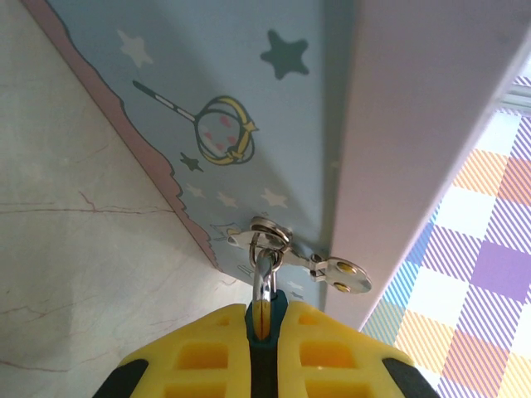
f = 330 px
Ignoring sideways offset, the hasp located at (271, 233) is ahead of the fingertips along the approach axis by 0.6 centimetres.
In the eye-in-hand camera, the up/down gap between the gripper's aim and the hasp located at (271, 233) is 2.6 centimetres up.
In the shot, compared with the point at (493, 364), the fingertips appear higher.
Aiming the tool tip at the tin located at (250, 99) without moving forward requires 0.3 centimetres left and 6.3 centimetres up.
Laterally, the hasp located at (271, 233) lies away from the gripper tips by 0.2 centimetres right.
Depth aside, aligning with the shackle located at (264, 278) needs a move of 0.0 centimetres right and 1.5 centimetres up.
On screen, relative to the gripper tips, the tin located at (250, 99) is higher.
